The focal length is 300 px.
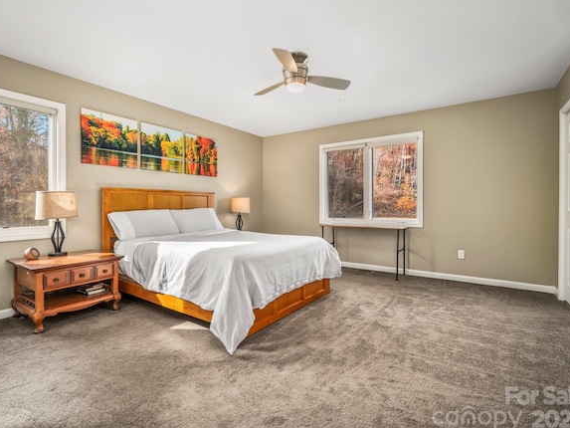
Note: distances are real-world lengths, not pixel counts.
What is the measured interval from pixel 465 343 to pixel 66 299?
365 cm

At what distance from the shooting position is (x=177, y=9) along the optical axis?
2237 mm

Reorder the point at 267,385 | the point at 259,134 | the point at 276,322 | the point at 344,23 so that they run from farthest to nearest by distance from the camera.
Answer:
the point at 259,134 → the point at 276,322 → the point at 344,23 → the point at 267,385

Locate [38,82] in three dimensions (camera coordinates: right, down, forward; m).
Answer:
(-2.60, -1.39, 3.20)

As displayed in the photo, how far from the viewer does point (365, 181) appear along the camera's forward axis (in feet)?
16.9

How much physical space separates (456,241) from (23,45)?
5.45 meters

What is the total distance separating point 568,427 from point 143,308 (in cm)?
344

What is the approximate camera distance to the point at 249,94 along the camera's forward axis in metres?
3.93

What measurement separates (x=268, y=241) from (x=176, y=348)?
1402 mm

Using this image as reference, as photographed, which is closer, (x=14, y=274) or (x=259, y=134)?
(x=14, y=274)

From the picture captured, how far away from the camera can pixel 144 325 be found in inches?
112

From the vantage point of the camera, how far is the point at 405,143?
471 cm

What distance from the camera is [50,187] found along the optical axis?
334 centimetres

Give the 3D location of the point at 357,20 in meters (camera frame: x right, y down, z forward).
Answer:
(0.57, -1.51, 2.33)

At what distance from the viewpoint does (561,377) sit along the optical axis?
1.93 m

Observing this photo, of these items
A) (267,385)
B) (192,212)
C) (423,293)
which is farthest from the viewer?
(192,212)

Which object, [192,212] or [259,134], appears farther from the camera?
[259,134]

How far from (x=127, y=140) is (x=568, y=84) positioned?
5.18m

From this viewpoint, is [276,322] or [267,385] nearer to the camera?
[267,385]

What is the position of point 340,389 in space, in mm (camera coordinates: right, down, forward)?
(335, 1051, 1848)

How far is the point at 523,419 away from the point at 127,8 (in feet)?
11.8

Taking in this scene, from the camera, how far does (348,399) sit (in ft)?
5.76

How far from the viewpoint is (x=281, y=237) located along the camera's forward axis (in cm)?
372
